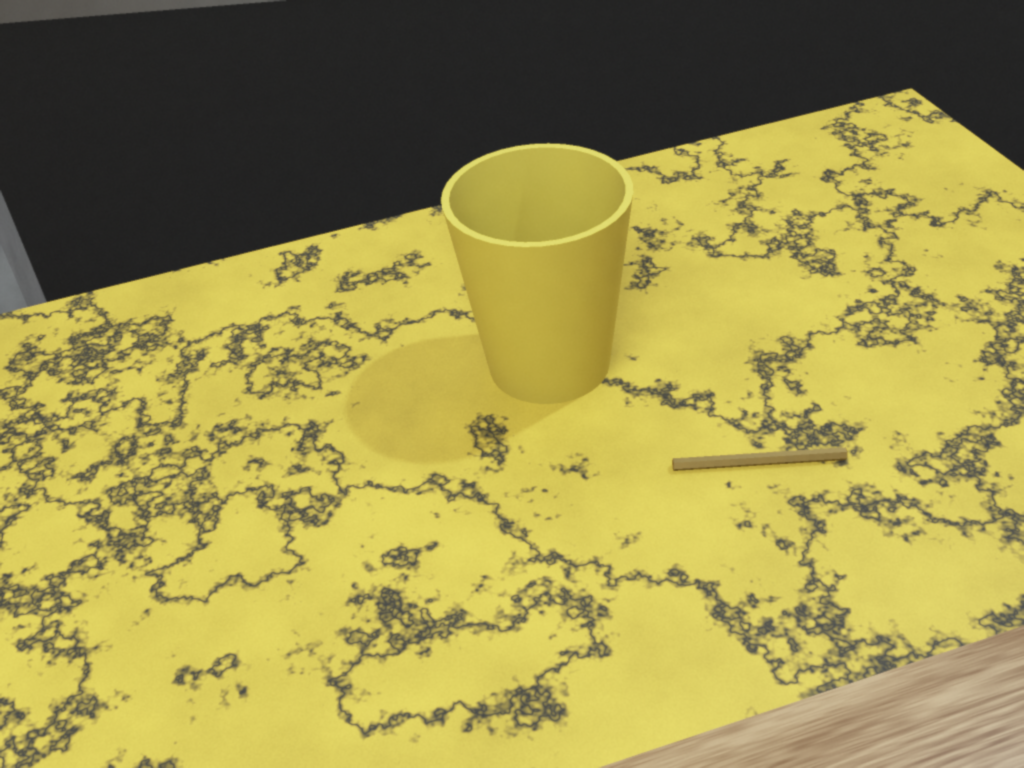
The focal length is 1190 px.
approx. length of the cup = 10.6 cm.
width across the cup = 6.5 cm.
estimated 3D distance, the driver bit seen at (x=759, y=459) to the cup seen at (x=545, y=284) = 10.8 cm.
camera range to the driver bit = 46.4 cm.
